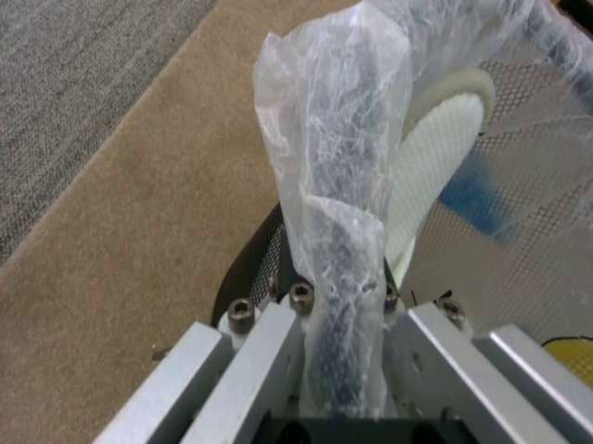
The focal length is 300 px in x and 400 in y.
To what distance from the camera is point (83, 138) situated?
37.7cm

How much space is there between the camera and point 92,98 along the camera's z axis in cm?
39.9

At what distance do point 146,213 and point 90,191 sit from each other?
6.5cm

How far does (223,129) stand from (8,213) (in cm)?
25.6

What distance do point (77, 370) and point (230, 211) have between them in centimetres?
20.7

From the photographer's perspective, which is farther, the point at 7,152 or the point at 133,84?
the point at 133,84

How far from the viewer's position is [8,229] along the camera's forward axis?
0.32 m

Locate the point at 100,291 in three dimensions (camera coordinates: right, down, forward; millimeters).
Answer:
(-213, 53, 323)

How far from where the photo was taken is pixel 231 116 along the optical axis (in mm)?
453

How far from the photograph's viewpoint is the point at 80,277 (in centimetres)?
32.1

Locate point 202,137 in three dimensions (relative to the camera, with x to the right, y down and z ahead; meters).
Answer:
(-0.135, -0.095, 0.426)

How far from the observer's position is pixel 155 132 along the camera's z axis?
0.41m

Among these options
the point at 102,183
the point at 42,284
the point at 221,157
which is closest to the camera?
the point at 42,284

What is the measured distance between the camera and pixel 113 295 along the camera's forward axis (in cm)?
32.6

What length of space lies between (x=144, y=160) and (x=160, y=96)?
8.5 centimetres

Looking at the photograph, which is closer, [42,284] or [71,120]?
[42,284]

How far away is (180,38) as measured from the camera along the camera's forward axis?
0.48 m

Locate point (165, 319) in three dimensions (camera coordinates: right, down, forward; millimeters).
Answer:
(-147, 77, 334)

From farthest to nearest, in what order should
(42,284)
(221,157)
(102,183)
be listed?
(221,157) → (102,183) → (42,284)

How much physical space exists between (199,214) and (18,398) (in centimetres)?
21.5

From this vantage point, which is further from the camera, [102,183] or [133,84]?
[133,84]

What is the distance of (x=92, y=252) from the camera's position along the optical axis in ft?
1.09

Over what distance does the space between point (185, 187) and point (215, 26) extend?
24.2 centimetres
